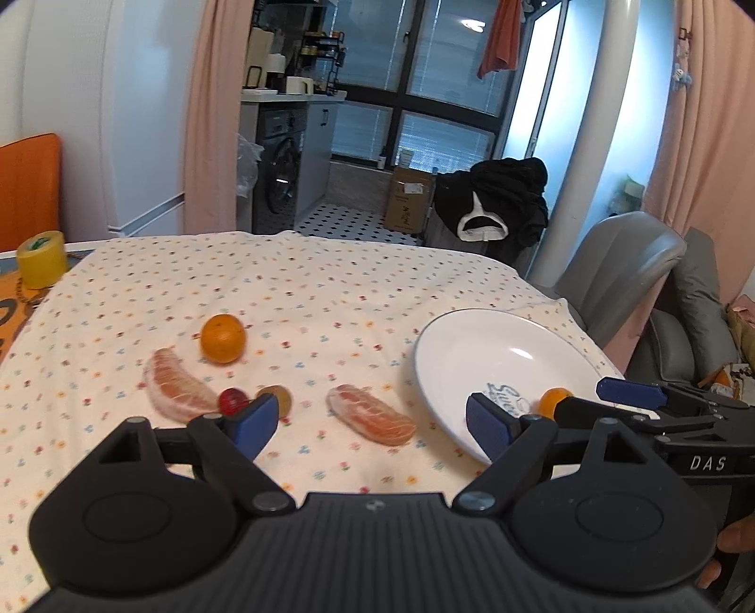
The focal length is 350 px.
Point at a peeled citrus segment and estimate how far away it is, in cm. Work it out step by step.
Pixel: (371, 415)
Edge pixels: (329, 392), (408, 441)
Apparent size = sqrt((408 - 329)**2 + (441 - 392)**2) = 93 px
True size ~ 7.3 cm
Depth = focal length * true size / apparent size = 350 * 7.3 / 93 = 27.5 cm
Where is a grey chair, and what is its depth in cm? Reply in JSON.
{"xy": [613, 273], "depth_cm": 97.5}
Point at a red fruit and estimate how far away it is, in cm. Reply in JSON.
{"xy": [232, 400], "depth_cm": 23.6}
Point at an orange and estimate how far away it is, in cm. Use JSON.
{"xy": [223, 337], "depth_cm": 27.4}
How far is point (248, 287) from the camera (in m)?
0.380
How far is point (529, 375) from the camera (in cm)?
33.9
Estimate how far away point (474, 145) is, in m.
2.491
